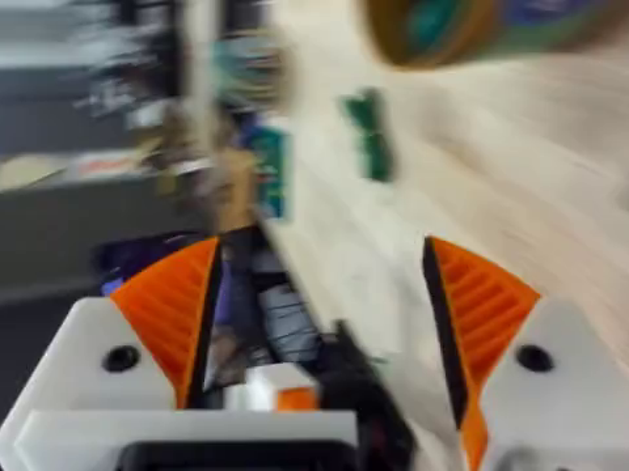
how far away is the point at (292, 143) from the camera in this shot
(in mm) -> 783 mm
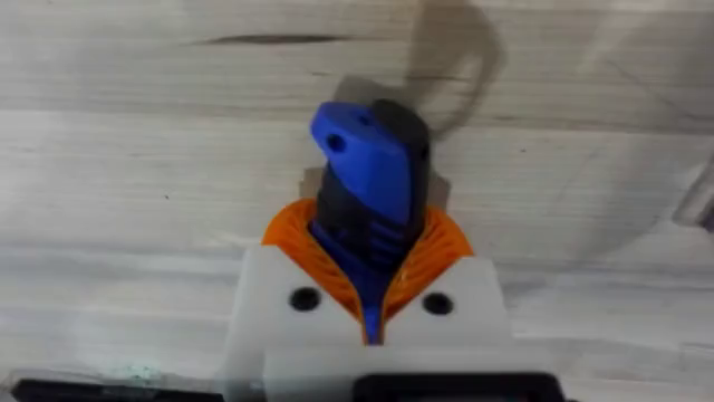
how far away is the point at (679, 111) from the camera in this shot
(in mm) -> 162 mm
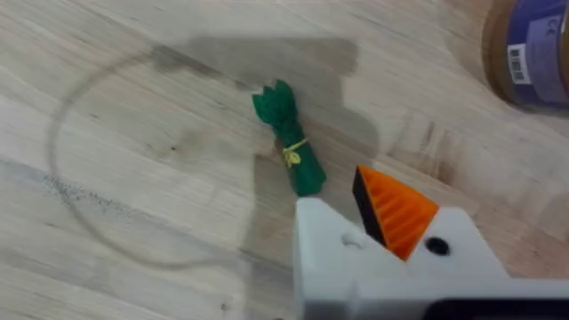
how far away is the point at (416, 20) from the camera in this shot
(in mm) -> 276 mm
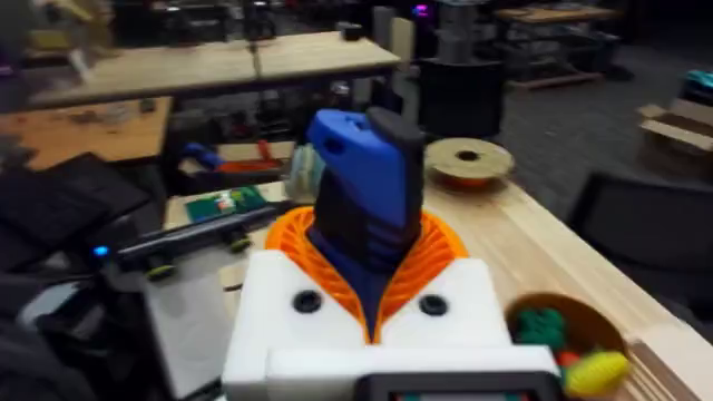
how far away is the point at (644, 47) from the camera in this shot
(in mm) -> 5299 mm
